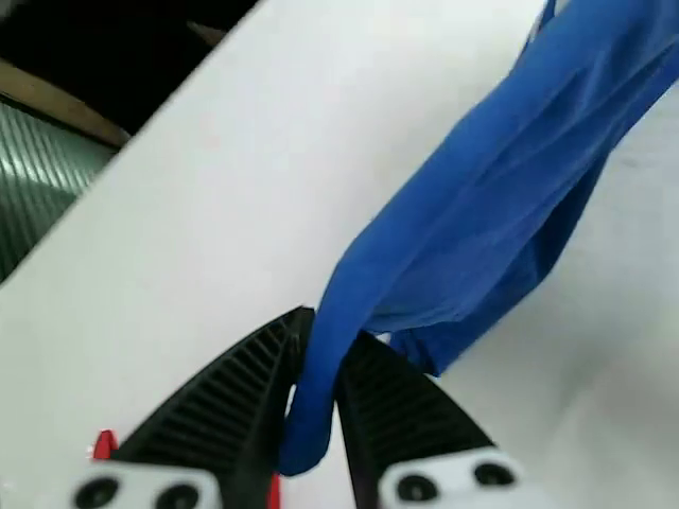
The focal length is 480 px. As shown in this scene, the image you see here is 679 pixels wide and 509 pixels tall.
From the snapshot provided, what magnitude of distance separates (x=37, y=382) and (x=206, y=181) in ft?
0.88

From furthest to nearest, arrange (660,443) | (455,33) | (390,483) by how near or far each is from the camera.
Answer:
(455,33) > (660,443) > (390,483)

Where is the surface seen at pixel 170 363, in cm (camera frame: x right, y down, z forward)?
(-13.8, 10.1, 42.3)

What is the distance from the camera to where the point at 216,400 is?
95 mm

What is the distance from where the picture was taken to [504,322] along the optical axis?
0.31 meters

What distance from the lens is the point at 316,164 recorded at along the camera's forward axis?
0.40 meters

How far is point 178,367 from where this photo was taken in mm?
418

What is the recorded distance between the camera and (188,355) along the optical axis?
0.42m

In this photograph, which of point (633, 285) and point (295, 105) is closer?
point (633, 285)

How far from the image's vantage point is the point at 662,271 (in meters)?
0.28

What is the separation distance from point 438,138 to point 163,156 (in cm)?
26.9

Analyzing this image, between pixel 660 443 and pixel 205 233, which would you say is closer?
pixel 660 443

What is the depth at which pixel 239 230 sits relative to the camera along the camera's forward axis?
0.42 metres

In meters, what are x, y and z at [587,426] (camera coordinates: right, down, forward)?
(0.151, 0.104, 0.283)

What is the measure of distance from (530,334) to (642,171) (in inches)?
4.76

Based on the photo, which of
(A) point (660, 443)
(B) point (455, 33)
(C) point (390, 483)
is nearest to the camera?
(C) point (390, 483)

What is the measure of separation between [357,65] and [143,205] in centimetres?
24.2

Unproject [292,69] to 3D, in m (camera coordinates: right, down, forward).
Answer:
(-0.032, -0.158, 0.427)

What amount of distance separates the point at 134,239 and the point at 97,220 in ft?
0.19

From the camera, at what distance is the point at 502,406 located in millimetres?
304

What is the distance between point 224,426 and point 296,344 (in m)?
0.03

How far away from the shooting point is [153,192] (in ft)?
1.54

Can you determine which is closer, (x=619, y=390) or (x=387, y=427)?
(x=387, y=427)
